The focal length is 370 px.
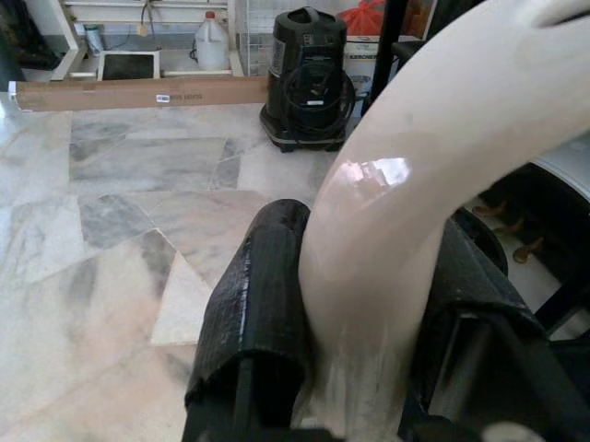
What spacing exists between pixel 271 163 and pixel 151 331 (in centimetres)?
66.8

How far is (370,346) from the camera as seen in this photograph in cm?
6.4

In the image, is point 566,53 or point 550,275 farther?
point 550,275

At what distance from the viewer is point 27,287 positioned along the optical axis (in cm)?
87.6

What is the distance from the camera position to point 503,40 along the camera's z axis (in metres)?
0.07

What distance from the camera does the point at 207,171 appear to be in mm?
1218

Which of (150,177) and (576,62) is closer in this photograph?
(576,62)

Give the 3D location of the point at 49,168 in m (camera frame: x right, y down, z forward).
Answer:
(-0.781, -0.154, 1.183)

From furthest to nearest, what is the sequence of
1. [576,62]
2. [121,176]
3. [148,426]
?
1. [121,176]
2. [148,426]
3. [576,62]

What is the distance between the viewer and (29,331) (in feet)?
2.64

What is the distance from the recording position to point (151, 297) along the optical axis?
2.878 feet

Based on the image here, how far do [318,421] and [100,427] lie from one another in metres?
0.80

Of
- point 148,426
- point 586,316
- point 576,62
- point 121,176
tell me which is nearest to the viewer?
point 576,62

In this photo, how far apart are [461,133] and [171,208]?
3.563ft

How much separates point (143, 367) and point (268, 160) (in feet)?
2.46

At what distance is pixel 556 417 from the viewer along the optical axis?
6.9 cm

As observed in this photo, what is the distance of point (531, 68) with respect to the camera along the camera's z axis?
68 mm

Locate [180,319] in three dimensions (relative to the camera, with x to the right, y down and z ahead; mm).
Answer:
(-260, 234, 845)

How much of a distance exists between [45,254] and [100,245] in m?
0.13

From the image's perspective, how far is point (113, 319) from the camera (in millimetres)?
836

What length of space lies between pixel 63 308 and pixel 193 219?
14.91 inches

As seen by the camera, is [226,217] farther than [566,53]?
Yes

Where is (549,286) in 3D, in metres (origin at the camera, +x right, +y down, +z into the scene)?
(0.657, 0.182, 0.956)
